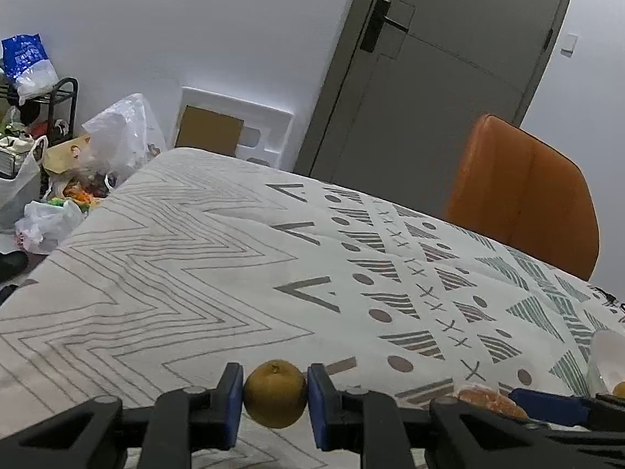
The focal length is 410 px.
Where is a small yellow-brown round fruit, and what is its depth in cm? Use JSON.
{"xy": [276, 384], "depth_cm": 12.6}
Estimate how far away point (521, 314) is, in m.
0.353
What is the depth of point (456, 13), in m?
1.260
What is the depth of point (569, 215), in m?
0.743
